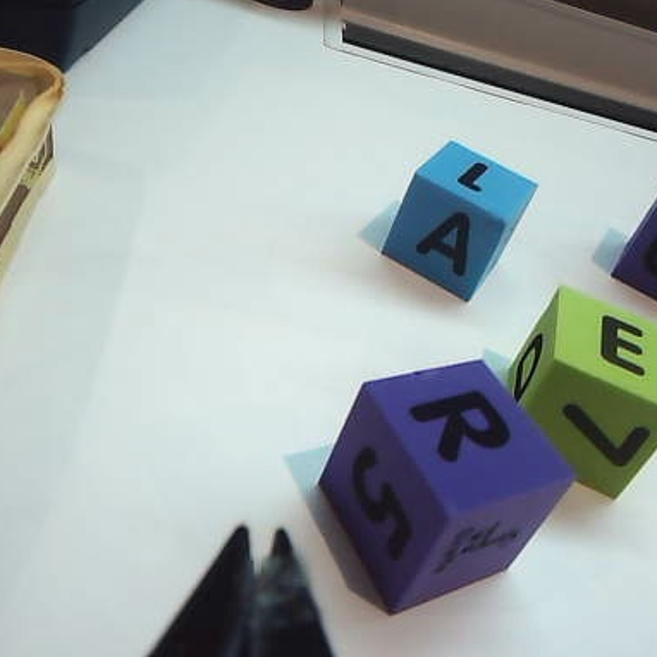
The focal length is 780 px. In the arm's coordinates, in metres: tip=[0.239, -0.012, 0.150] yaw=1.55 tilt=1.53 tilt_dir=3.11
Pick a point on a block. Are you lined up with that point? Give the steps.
Block: at (460, 221)
Where the gripper would land, going straight down: below the picture
Gap right in the picture ~ 0.088 m
Gap up in the picture ~ 0.261 m
Picture right, in the arm's axes = (cos(yaw), sin(yaw)) = (cos(1.55), sin(1.55)) = (0.021, 1.000)
Picture up, in the arm's axes = (-sin(yaw), cos(yaw)) = (-1.000, 0.021)
Move = gap right * picture right + gap up * picture up = 0.088 * (0.021, 1.000) + 0.261 * (-1.000, 0.021) = (-0.259, 0.093) m
New position = tip + move = (0.239, -0.012) + (-0.259, 0.093) = (-0.020, 0.081) m
Length of the move = sqrt((-0.259)**2 + 0.093**2) = 0.275 m
Lined up (within 0.02 m)? 0.275 >= 0.02, so no
